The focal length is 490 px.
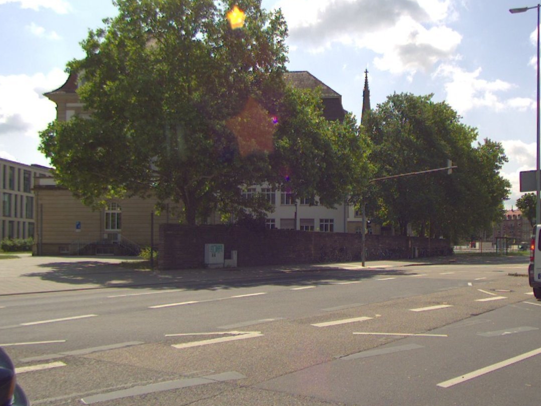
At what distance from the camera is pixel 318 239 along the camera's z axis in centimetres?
3695

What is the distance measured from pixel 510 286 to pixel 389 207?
33003 mm

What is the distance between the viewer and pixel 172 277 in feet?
68.0

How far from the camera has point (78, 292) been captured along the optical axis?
15.0 metres

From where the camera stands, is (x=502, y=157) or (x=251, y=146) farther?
(x=502, y=157)

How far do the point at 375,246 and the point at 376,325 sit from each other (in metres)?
36.3

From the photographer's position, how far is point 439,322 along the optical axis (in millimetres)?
8457

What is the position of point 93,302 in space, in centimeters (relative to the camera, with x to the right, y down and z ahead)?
(-421, 228, 1193)

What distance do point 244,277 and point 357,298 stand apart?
980 centimetres

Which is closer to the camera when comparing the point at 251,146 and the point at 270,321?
the point at 270,321

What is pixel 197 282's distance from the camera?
18.7m

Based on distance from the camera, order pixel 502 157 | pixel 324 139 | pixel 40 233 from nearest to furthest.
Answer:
pixel 324 139, pixel 40 233, pixel 502 157

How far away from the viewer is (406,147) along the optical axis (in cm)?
4872

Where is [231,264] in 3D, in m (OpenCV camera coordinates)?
(-2.27, 3.45, 28.90)

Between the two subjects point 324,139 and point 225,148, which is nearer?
point 225,148

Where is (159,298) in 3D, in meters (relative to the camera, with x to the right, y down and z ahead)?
(-2.87, 2.39, 12.89)

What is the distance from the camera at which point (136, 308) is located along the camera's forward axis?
10655 mm

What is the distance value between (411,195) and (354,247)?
30.2ft

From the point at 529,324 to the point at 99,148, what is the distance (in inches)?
1103

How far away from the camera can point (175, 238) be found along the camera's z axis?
26420 millimetres

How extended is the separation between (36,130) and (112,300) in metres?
16.2

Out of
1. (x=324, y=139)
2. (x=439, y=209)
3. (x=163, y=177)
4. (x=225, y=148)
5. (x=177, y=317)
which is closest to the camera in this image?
(x=177, y=317)

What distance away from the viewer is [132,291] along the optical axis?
49.0 feet
